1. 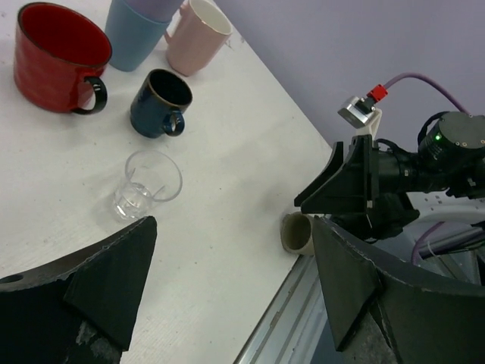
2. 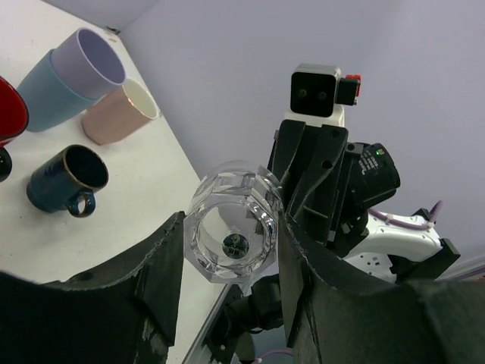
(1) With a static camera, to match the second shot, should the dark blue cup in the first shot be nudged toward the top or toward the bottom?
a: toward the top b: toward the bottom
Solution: b: toward the bottom
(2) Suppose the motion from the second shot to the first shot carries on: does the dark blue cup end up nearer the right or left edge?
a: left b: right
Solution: b: right
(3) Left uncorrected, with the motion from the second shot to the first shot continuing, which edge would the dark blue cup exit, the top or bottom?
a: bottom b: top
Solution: b: top
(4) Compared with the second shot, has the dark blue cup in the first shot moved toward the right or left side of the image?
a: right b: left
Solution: a: right
